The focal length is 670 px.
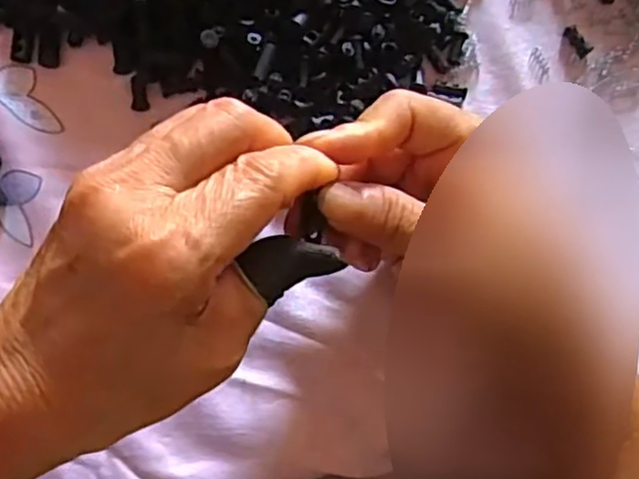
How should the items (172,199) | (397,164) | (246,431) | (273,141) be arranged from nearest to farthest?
1. (172,199)
2. (273,141)
3. (397,164)
4. (246,431)

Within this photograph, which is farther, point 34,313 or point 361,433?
point 361,433

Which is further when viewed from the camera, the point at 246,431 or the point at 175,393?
the point at 246,431

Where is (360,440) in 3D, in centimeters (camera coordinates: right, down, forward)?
(1.9, 9.2, 30.9)

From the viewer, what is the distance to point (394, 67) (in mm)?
318

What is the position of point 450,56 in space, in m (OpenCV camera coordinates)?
(0.064, -0.090, 0.326)

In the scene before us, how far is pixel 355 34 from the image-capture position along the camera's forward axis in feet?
1.033

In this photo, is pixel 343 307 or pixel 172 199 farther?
pixel 343 307

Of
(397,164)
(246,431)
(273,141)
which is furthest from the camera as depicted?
(246,431)

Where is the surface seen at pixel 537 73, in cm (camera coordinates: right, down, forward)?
(10.8, -8.2, 32.7)

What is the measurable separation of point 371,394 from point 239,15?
0.186m

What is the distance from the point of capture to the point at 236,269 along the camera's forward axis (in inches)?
9.08

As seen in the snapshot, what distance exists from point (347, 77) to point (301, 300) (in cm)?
10.7

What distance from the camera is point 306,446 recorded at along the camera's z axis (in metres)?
0.306

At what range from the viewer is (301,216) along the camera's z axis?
24.5 centimetres

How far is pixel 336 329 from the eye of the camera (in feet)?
1.027

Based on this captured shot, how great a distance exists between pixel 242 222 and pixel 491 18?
19.7 cm

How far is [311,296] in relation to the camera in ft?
1.028

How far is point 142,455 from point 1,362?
116 mm

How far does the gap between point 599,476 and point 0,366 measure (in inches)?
9.11

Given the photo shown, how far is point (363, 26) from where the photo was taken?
1.034 feet

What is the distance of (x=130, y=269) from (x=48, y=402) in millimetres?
51

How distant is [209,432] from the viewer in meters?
0.306
